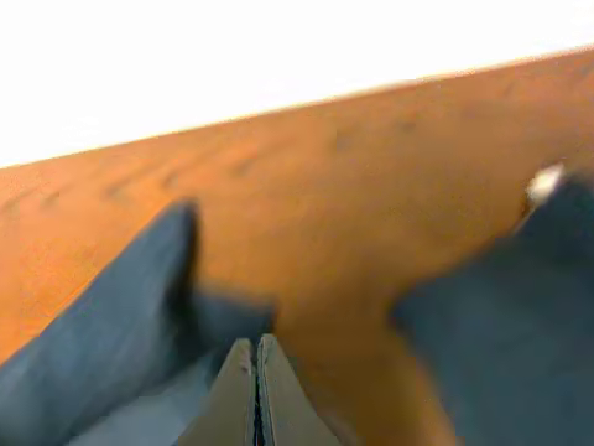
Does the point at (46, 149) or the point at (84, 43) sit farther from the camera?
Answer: the point at (46, 149)
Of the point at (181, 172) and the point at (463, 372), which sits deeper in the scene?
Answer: the point at (181, 172)
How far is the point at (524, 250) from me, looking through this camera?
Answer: 40.6 cm
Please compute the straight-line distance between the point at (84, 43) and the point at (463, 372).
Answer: 53.1 cm
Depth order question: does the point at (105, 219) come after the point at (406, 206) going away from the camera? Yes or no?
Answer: yes
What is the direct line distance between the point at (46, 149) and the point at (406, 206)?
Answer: 55.0 cm
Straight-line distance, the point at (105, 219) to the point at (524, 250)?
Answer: 51.2 cm
